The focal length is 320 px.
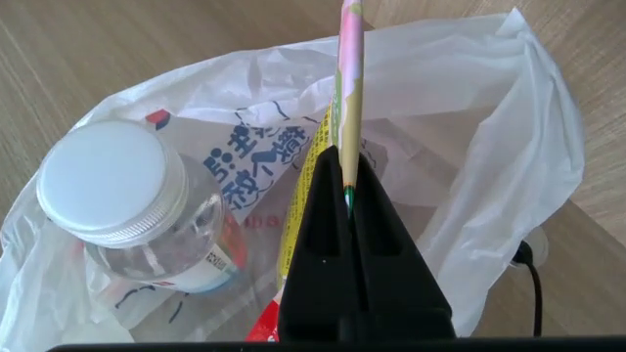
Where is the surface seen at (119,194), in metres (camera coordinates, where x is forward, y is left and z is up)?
(0.099, 0.059, -0.006)

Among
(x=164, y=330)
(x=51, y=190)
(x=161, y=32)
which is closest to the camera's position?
(x=51, y=190)

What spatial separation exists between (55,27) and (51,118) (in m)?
0.112

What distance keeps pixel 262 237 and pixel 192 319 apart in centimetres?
8.4

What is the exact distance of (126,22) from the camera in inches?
13.54

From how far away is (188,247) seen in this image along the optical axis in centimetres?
13.0

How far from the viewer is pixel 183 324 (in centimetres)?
25.4

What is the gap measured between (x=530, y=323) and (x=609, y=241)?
11.0 centimetres

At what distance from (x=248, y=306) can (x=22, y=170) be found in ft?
0.755

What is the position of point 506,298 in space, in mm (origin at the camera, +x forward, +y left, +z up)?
(264, -159, -101)

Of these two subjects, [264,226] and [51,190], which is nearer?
[51,190]

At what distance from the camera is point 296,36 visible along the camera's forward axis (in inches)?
13.68

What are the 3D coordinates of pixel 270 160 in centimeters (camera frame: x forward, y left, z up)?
(27.9, 3.6, 1.3)

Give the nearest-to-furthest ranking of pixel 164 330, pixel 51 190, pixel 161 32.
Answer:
1. pixel 51 190
2. pixel 164 330
3. pixel 161 32

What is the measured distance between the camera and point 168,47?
0.334 m

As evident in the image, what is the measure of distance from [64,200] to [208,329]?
0.195 m

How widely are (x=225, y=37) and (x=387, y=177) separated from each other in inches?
8.80

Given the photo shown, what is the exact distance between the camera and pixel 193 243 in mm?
131

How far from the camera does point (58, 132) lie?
0.295m

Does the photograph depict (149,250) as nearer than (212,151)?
Yes

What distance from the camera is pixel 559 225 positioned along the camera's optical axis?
0.287m

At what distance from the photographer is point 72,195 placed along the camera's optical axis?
0.097 metres
